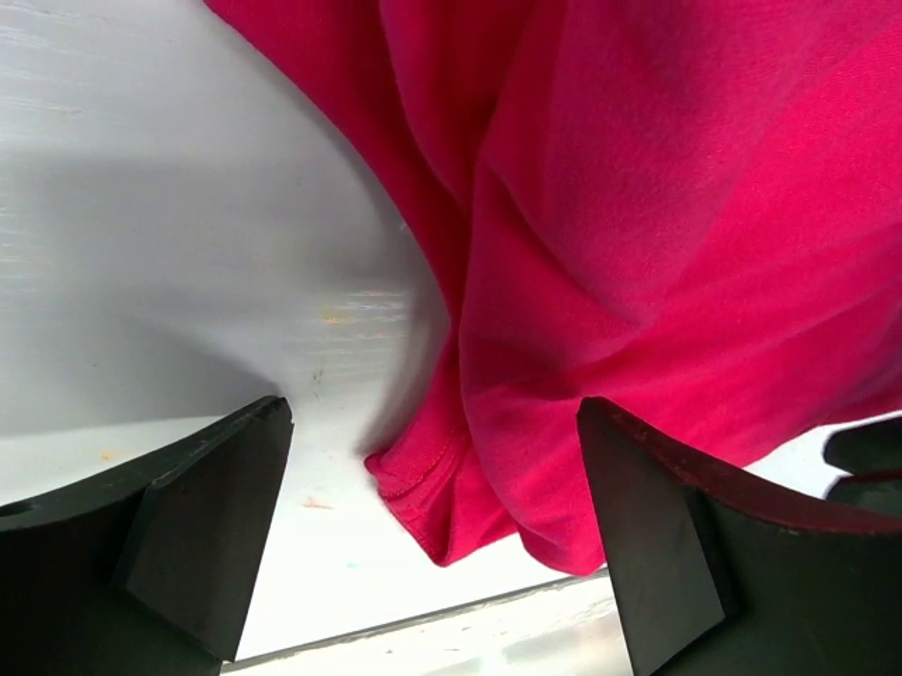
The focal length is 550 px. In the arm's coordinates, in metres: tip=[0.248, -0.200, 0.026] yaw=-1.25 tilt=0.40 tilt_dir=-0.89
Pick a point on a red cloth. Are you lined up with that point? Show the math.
Red cloth: at (646, 190)
Spot straight below the gripper: (413, 365)
Error right in the picture: about 0.030 m
Error up in the picture: about 0.071 m
Picture right, in the arm's axes = (cos(yaw), sin(yaw)) = (cos(-1.25), sin(-1.25)) = (0.315, -0.949)
Picture up, in the arm's axes = (-sin(yaw), cos(yaw)) = (0.949, 0.315)
Move = error right * picture right + error up * picture up = 0.030 * (0.315, -0.949) + 0.071 * (0.949, 0.315) = (0.077, -0.006) m
New position = tip + move = (0.248, -0.200) + (0.077, -0.006) = (0.325, -0.206) m
Length of the move = sqrt(0.077^2 + (-0.006)^2) = 0.077 m
Lined up (within 0.02 m)? 0.077 >= 0.02, so no
